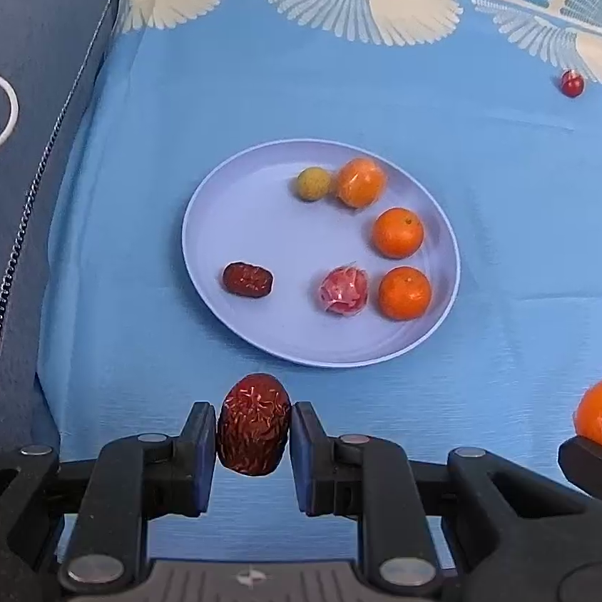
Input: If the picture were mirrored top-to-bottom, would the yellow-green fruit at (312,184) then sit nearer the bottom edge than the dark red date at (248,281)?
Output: yes
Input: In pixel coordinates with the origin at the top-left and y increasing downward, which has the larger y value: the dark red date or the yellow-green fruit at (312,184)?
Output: the dark red date
